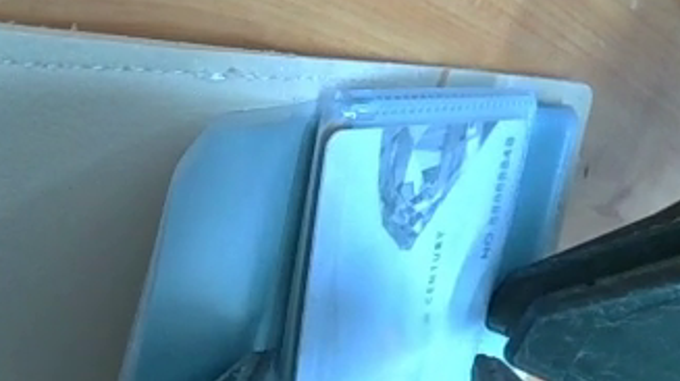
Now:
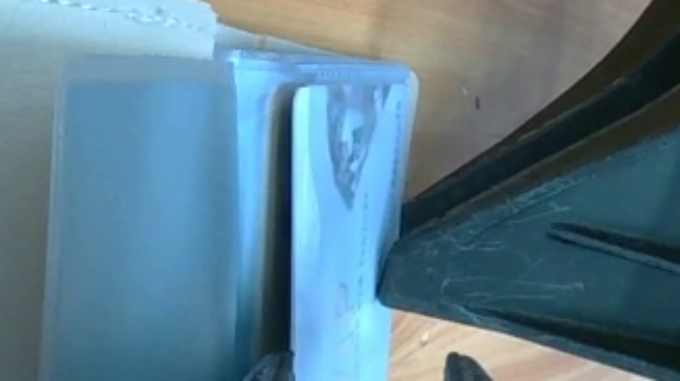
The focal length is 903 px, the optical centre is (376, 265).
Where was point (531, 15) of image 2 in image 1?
[644, 95]
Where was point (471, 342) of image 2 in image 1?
out of view
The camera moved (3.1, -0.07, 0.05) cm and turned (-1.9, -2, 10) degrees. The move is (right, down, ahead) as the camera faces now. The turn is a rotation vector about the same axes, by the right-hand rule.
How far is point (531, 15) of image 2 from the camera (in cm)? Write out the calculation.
In image 1: (644, 95)
Lens distortion: small
Without the rotation = (644, 95) rotated by (1.9, 2, -10) degrees = (644, 14)
Shift in x = 644 − 531 = 113 px
Pixels from centre = 644 − 376 = 268 px
Depth = (focal length × move right − pixels from centre × move ahead) / shift = (903 × 3.1 − 268 × 0.05) / 113 = (2799.3 − 13.4) / 113 = 2785.9 / 113 = 24.7 cm
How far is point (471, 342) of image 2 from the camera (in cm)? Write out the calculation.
In image 1: out of view, so can't triangulate
Depth ≈ 26.0 cm
